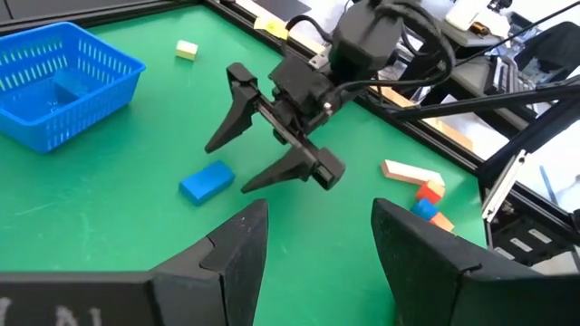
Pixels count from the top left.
Query: is the spot at pixel (368, 170) behind the spot at pixel (316, 212) depth-wise
Result: yes
Query: Is the spot at pixel (216, 25) in front of the spot at pixel (544, 37), as seen from the camera?
Result: yes
Query: How far is the spot at pixel (14, 200) from where the picture was taken in centimeters?
Result: 25.9cm
Query: What's the distance to the spot at pixel (34, 207) from the camera position in centimeters?
Result: 26.1cm
Query: Give the depth of the spot at pixel (366, 132) relative to the camera. Answer in centimeters.
Result: 57.1cm
Query: Distance, the spot at pixel (34, 207) to the spot at pixel (14, 200) in centimeters?
Result: 1.7cm
